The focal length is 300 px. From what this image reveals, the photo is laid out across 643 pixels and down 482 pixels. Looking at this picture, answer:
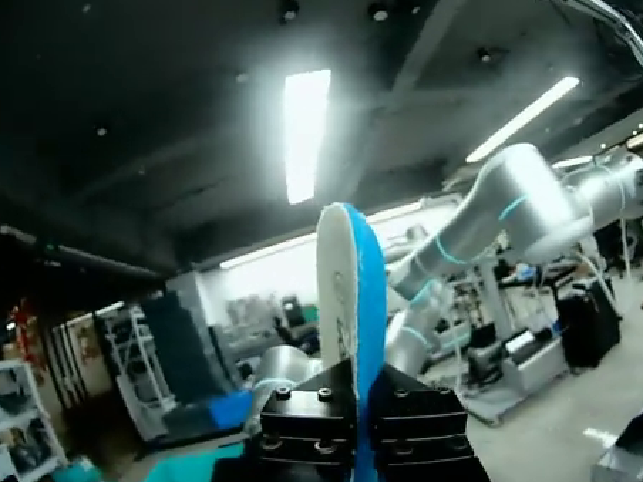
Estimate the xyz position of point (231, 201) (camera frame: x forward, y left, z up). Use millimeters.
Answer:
(4285, 1342, 589)

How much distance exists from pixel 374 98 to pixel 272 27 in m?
1.457

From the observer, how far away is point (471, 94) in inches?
121.65

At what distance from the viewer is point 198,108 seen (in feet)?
8.122

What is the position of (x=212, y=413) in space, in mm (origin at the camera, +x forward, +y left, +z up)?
(1357, 620, -907)

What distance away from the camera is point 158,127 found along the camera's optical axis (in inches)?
97.73

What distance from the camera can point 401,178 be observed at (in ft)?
15.919

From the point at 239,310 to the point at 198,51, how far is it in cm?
426.5

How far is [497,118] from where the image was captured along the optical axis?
12.230ft

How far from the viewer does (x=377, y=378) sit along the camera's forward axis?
94mm

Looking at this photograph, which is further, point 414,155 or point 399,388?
point 414,155

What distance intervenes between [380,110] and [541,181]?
316.6 centimetres

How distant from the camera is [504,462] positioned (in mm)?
1012

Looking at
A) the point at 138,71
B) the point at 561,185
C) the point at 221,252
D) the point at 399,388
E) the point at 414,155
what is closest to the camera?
the point at 399,388

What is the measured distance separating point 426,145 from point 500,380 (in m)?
3.424

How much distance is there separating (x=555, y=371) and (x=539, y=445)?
673mm

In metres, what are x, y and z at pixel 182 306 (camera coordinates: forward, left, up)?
(1.745, 0.896, -0.401)

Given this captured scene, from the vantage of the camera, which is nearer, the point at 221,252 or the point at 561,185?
the point at 561,185

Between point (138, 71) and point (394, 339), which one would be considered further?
point (138, 71)

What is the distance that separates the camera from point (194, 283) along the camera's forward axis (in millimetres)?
5240

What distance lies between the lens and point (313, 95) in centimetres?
188.2

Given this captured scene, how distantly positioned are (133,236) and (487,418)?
488.8 cm

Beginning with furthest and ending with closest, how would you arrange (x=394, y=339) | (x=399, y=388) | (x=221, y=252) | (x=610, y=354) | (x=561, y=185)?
(x=221, y=252)
(x=610, y=354)
(x=394, y=339)
(x=561, y=185)
(x=399, y=388)
